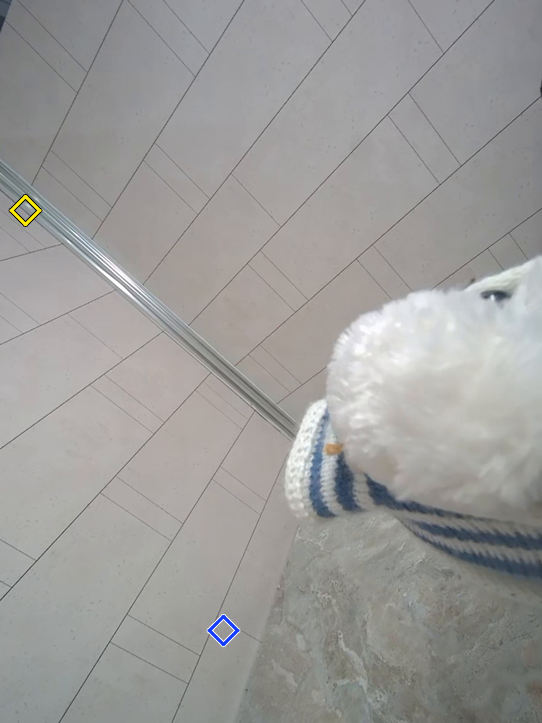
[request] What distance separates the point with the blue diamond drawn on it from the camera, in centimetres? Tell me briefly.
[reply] Approximately 55.7 cm.
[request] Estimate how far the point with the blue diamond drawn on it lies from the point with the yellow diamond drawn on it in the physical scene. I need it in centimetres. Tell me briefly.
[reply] I'd say 87.0 cm.
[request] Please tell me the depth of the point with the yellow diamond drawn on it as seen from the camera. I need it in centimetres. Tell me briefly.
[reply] Somewhere near 87.5 cm.
